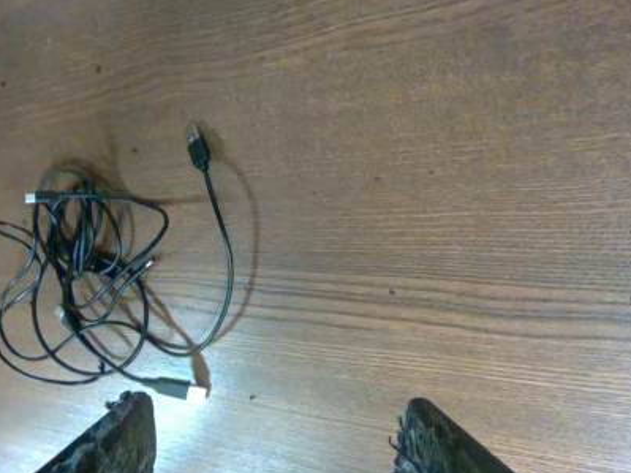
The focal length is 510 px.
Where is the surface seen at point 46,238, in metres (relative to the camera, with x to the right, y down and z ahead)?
(-0.254, 0.002, 0.468)

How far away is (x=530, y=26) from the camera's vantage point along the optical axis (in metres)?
0.264

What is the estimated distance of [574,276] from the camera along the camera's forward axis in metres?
0.273

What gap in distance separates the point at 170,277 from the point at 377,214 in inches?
7.18

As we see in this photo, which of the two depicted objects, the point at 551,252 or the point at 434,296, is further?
the point at 434,296

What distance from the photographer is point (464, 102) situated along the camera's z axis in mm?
284

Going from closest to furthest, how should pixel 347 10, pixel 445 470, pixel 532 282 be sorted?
pixel 445 470 → pixel 532 282 → pixel 347 10

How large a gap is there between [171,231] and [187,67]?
0.124 meters

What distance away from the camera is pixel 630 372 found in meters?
0.269

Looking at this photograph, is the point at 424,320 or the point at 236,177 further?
the point at 236,177

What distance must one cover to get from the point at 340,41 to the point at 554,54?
0.384ft

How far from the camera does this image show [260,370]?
1.237 ft

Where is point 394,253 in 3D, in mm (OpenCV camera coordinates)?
(47, 11, 316)

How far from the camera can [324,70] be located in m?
0.317

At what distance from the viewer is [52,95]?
43.4 cm

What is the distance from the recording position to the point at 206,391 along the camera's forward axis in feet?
1.328

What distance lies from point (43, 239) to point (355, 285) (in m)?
0.315
